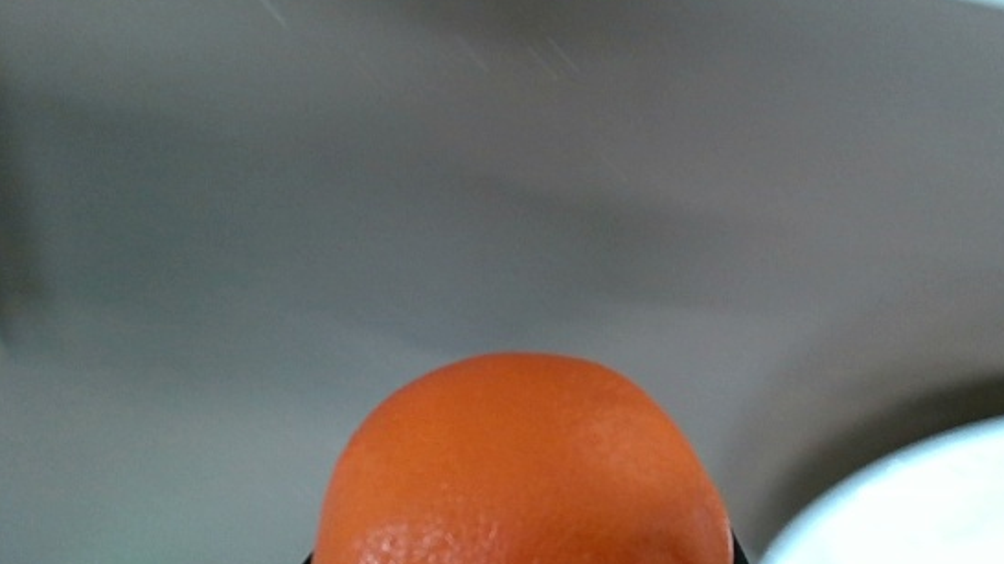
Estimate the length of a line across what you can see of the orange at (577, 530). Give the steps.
True size ≈ 6.8 cm
Opposite edges: (320, 530), (729, 530)
Size in pixels = 729 - 320 = 409 px
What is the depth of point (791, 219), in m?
0.25
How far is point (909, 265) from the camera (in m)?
0.27
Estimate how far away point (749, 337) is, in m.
0.29
